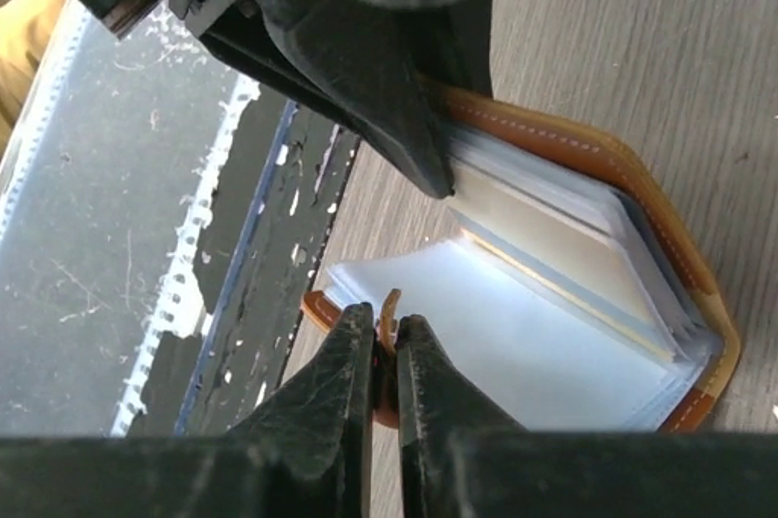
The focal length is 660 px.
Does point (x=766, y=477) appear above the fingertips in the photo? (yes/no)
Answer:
No.
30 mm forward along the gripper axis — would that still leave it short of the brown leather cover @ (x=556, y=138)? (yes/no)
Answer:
No.
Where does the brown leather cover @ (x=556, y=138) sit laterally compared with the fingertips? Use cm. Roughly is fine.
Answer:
3 cm right.
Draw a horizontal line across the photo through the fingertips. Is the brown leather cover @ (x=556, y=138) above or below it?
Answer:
Above.
